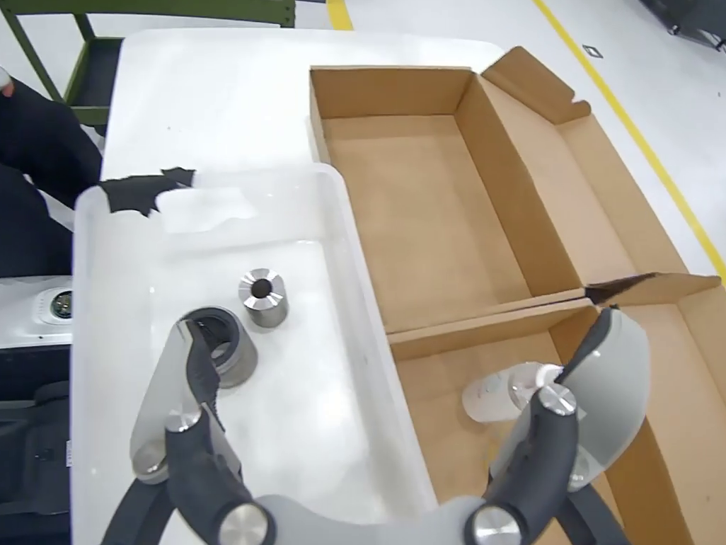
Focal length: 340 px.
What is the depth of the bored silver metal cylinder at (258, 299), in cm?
26.9
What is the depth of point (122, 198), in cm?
25.2
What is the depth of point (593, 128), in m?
0.513
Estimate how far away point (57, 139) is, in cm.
53.6
